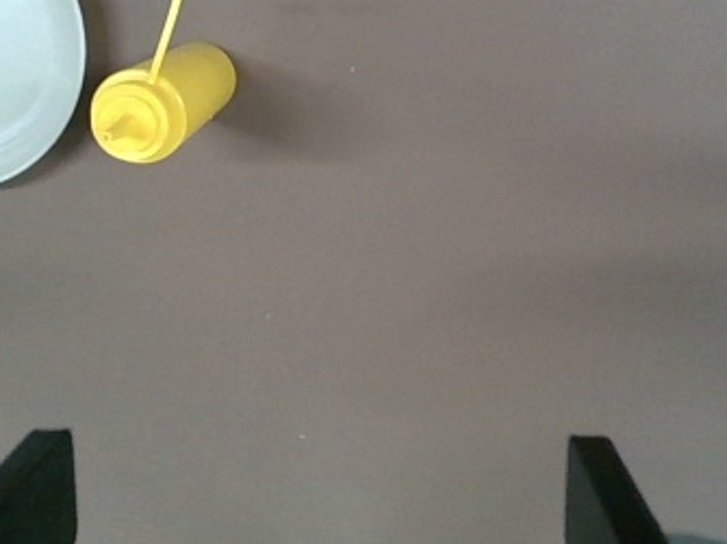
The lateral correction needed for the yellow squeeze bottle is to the left.
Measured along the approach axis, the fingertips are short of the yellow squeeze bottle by 9.8 in.
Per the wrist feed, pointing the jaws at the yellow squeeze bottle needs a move up.
